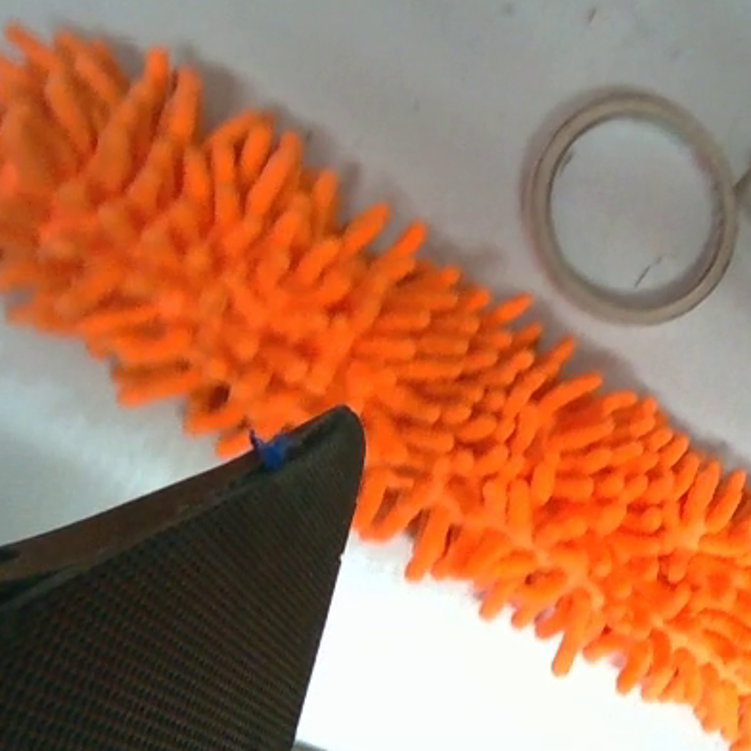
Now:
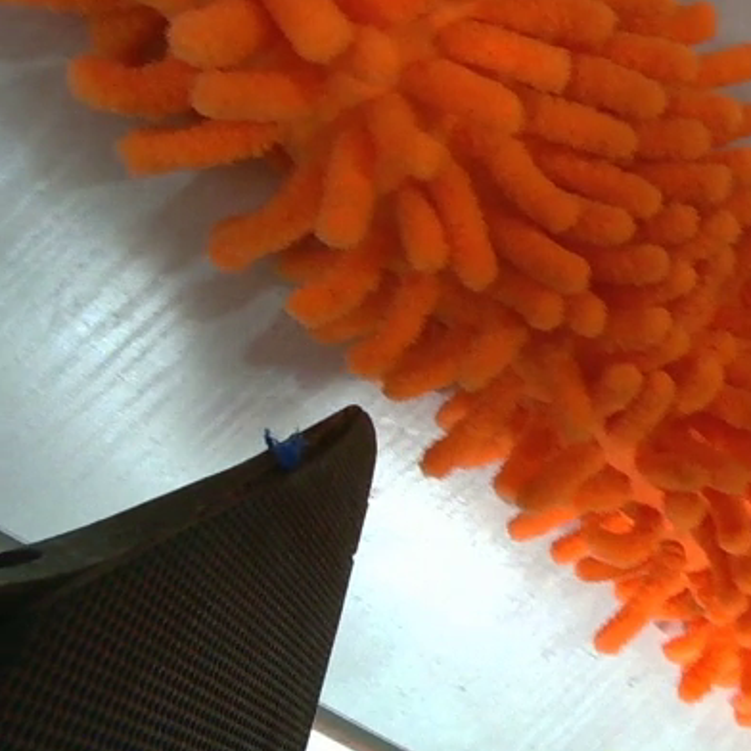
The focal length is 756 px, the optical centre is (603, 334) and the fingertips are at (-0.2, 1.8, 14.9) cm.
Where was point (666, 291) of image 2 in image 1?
[500, 437]
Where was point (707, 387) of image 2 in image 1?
[547, 482]
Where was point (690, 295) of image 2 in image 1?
[515, 434]
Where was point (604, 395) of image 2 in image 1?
[485, 503]
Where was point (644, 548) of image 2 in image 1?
[554, 593]
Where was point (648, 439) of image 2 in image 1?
[531, 523]
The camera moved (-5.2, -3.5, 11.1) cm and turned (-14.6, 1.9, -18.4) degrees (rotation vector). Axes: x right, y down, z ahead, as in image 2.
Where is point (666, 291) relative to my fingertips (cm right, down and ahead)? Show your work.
Match in image 1: (500, 437)
Lens distortion: small
Without the rotation = (500, 437) rotated by (14.6, -1.9, 18.4) degrees = (478, 204)
Shift in x = 478 − 666 = -188 px
Pixels from centre = 478 − 603 = -125 px
Depth = (focal length × move right − pixels from centre × move ahead) / shift = (756 × (-5.2) − (-125) × 11.1) / (-188) = (-3931.2 − (-1387.5)) / (-188) = -2543.7 / (-188) = 13.5 cm
Right of the camera = (x − centre x) × depth / focal length = (666 − 603) × 13.5 / 756 = 1.1 cm
Down from the camera = (y − centre y) × depth / focal length = (291 − 334) × 13.5 / 756 = -0.8 cm
From the fingertips = (right, down, depth) − fingertips = (1.1, -0.8, 13.5) − (-0.2, 1.8, 14.9) = (1.3, -2.6, -1.4) cm
If I closed now, would that point be between the fingertips? no
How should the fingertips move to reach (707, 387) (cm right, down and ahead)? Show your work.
Match in image 1: (547, 482)
Lens distortion: small
Without the rotation = (547, 482) rotated by (14.6, -1.9, 18.4) degrees = (510, 262)
Shift in x = 510 − 707 = -197 px
Pixels from centre = 510 − 603 = -93 px
Depth = (focal length × move right − pixels from centre × move ahead) / shift = (756 × (-5.2) − (-93) × 11.1) / (-197) = (-3931.2 − (-1032.3)) / (-197) = -2898.9 / (-197) = 14.7 cm
Right of the camera = (x − centre x) × depth / focal length = (707 − 603) × 14.7 / 756 = 2.0 cm
Down from the camera = (y − centre y) × depth / focal length = (387 − 334) × 14.7 / 756 = 1.0 cm
From the fingertips = (right, down, depth) − fingertips = (2.0, 1.0, 14.7) − (-0.2, 1.8, 14.9) = (2.2, -0.8, -0.2) cm
If I closed now, would that point be between the fingertips? maybe
